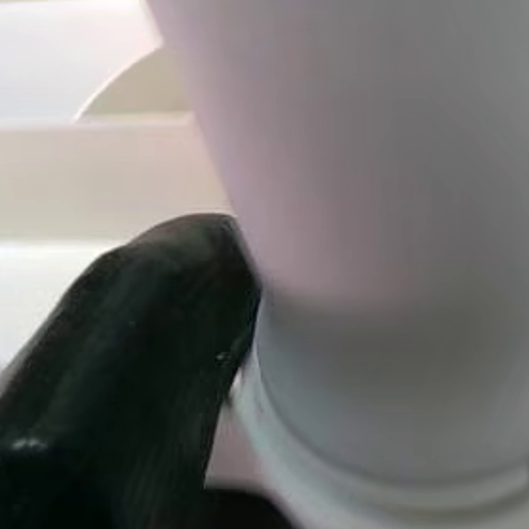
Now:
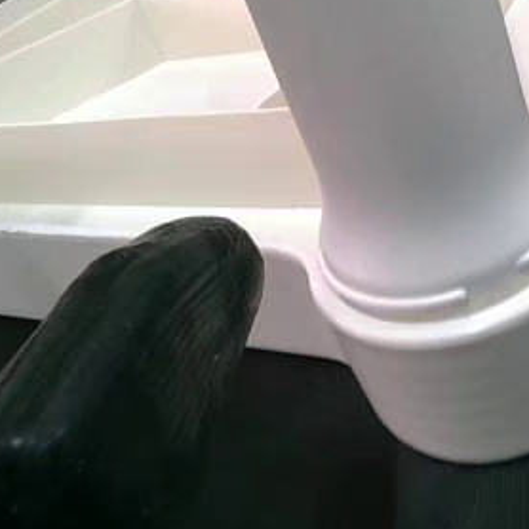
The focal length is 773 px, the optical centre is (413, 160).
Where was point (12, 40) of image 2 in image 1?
out of view
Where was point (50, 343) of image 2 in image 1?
on the gripper
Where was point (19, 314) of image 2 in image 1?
out of view
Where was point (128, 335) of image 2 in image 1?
on the gripper
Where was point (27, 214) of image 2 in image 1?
out of view
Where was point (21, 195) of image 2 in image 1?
out of view
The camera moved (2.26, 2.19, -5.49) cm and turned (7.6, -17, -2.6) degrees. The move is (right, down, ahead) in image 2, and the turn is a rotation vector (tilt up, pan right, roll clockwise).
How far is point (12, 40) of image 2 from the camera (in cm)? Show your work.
In image 1: out of view, so can't triangulate
Depth by eye: about 30.5 cm
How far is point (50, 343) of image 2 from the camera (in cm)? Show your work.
In image 1: it moves with the camera, so can't triangulate
Depth by eye: about 6.5 cm
